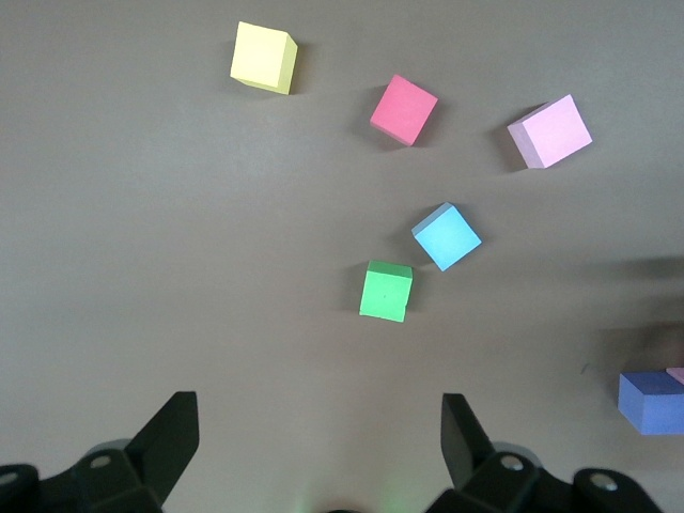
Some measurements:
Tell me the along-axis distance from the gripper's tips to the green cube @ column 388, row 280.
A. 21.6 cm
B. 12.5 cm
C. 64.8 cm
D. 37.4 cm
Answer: D
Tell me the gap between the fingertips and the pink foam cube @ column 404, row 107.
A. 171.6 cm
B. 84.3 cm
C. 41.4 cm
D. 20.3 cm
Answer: C
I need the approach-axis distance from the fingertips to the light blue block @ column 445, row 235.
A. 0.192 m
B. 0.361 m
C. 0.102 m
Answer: B
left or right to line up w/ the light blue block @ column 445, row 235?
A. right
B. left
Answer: A
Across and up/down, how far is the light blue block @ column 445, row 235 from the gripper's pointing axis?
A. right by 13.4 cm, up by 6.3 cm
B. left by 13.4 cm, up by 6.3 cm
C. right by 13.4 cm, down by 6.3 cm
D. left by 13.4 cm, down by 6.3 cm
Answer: A
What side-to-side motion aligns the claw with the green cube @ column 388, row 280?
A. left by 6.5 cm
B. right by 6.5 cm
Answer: B
